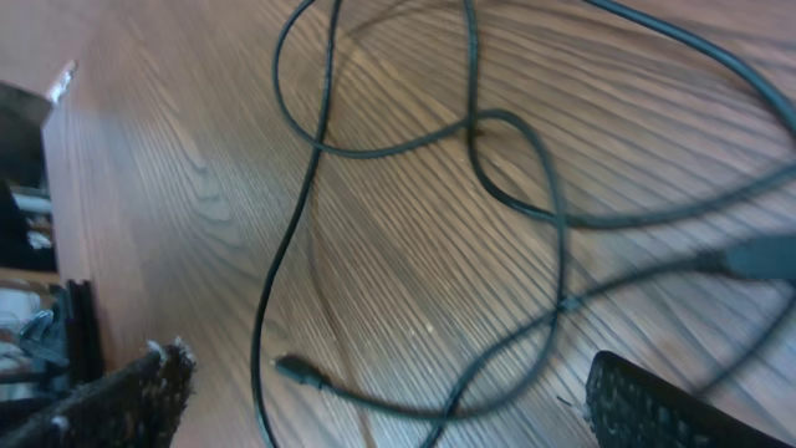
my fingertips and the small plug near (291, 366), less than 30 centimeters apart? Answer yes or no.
yes

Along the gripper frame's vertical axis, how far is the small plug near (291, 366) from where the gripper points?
down by 10.3 centimeters

